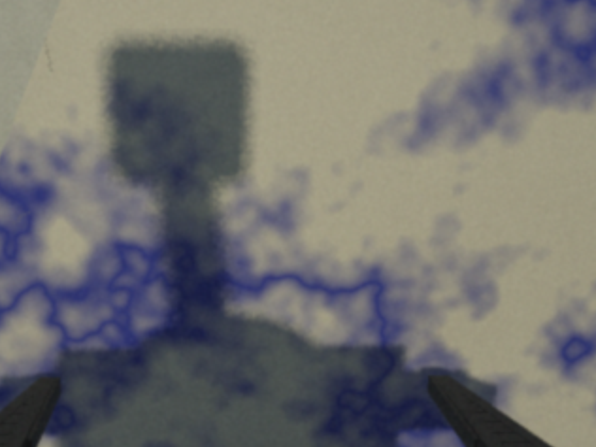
1. which of the spot at 104,221 and the spot at 419,398 does the camera see from farther away
The spot at 419,398 is the more distant one.
2. What's the camera depth reading for the spot at 523,183?
The camera is 152 millimeters from the spot at 523,183.
3. How far does the spot at 489,251 lie from the point of view of this shot?
Depth: 156 millimeters.
